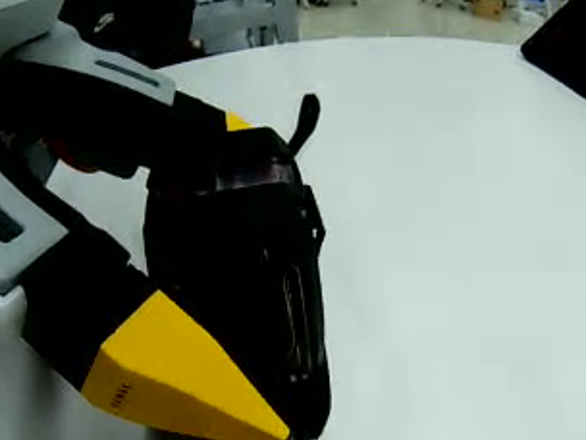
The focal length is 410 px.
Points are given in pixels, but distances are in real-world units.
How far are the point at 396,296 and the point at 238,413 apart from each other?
109 mm

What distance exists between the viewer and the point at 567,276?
6.98 inches

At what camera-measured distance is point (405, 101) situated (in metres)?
0.315

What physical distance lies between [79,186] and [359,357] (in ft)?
0.782

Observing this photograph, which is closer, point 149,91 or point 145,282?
point 145,282

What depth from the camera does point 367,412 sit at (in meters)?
0.137

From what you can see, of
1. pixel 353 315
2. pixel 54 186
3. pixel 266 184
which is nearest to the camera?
pixel 266 184

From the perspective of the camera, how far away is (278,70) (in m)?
0.397

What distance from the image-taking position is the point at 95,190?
270 mm

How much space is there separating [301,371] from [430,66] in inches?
14.28

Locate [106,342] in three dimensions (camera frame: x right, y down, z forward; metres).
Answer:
(-0.038, 0.024, 0.074)

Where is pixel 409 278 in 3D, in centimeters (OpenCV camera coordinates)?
(5.4, 2.6, 18.2)

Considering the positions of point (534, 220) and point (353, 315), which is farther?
point (534, 220)

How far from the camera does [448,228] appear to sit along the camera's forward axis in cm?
20.5

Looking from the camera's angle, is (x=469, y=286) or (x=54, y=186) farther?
(x=54, y=186)

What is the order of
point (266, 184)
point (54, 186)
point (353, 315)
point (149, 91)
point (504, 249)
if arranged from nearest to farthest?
point (266, 184) → point (149, 91) → point (353, 315) → point (504, 249) → point (54, 186)

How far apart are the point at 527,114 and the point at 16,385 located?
0.406m

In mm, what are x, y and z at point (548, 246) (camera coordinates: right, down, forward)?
(140, 8, 193)

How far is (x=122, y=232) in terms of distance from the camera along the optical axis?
23.2 cm

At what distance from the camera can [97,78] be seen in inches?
5.27

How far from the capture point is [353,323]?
16.7 cm

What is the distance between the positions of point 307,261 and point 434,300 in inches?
3.43

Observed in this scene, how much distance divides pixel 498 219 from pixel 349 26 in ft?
9.644
